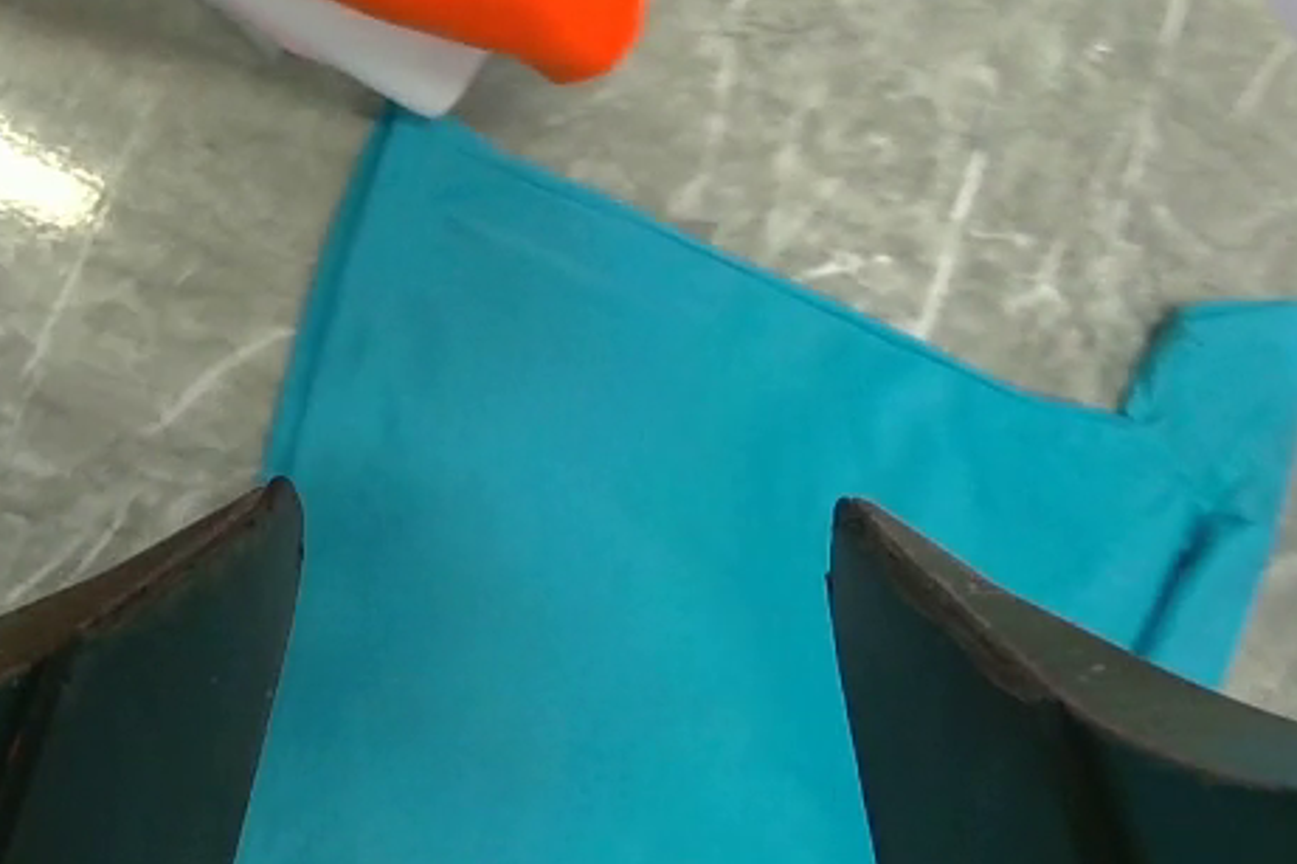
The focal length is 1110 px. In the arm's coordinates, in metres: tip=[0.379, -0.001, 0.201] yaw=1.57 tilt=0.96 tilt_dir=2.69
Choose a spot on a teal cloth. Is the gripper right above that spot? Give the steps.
Teal cloth: pixel (558, 817)
Going straight down, the gripper lands at: (237, 418)
Gap right in the picture ≈ 0.105 m
Gap up in the picture ≈ -0.139 m
Picture right, in the arm's axes = (cos(yaw), sin(yaw)) = (cos(1.57), sin(1.57)) = (0.001, 1.000)
Picture up, in the arm's axes = (-sin(yaw), cos(yaw)) = (-1.000, 0.001)
Move = gap right × picture right + gap up × picture up = 0.105 × (0.001, 1.000) + (-0.139) × (-1.000, 0.001) = (0.139, 0.105) m
Target = tip + move = (0.379, -0.001) + (0.139, 0.105) = (0.518, 0.104) m
Length of the move = √(0.139² + 0.105²) = 0.174 m
Lined up (within 0.02 m)? 0.174 ≥ 0.02, so no
